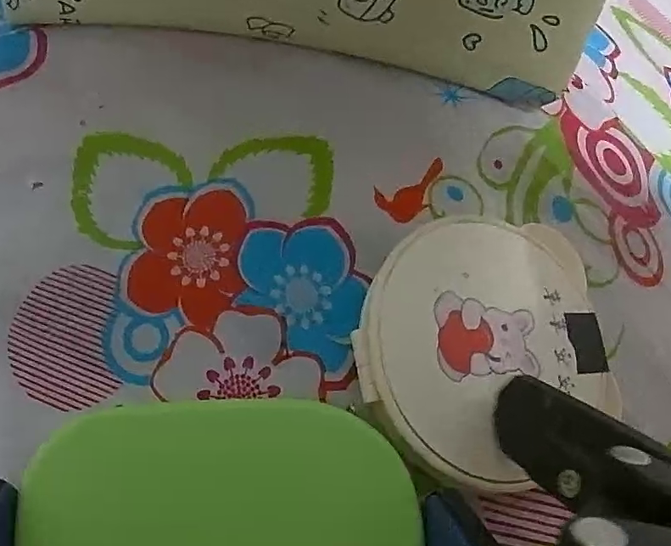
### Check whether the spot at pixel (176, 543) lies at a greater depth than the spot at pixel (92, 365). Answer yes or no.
no

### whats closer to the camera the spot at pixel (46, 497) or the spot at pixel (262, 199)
spot at pixel (46, 497)

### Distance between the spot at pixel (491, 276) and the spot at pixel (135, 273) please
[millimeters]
95

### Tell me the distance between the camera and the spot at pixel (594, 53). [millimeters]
227

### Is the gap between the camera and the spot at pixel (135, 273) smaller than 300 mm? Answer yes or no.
yes

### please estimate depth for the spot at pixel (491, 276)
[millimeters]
139

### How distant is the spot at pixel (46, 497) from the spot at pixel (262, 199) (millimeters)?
95

